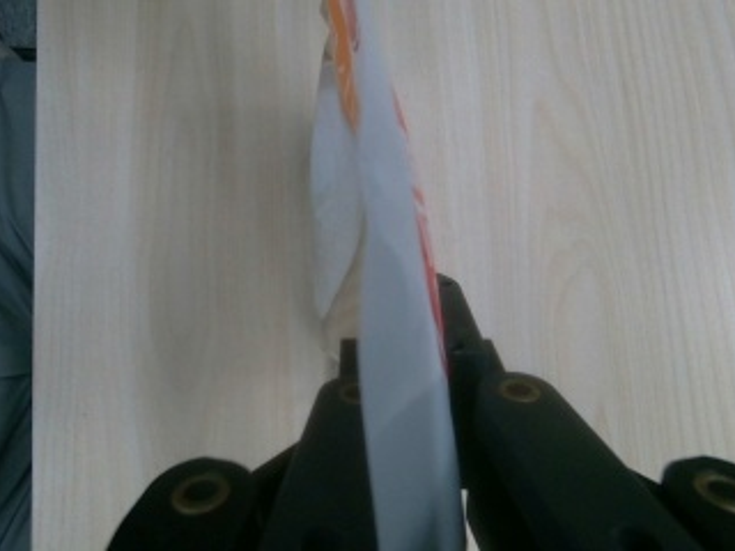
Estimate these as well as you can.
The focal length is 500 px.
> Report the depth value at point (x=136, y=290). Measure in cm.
About 22.4 cm from the camera.
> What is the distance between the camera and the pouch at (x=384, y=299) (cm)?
It's about 7.4 cm away.
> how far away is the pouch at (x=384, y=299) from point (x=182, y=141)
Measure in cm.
About 19.5 cm.
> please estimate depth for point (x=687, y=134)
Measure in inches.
10.7 in.
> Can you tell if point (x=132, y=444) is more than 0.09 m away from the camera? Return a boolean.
true
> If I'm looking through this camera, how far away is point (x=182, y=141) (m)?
The camera is 0.234 m from point (x=182, y=141).
